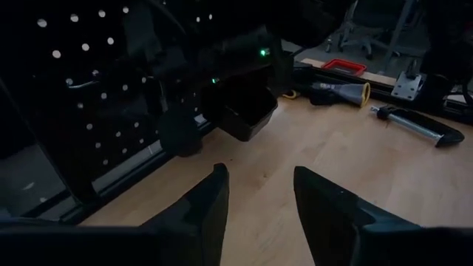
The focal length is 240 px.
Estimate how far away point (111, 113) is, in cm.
34.0
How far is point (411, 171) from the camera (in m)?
0.423
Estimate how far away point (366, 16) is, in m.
3.014
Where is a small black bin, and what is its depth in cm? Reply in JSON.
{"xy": [239, 100], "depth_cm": 39.7}
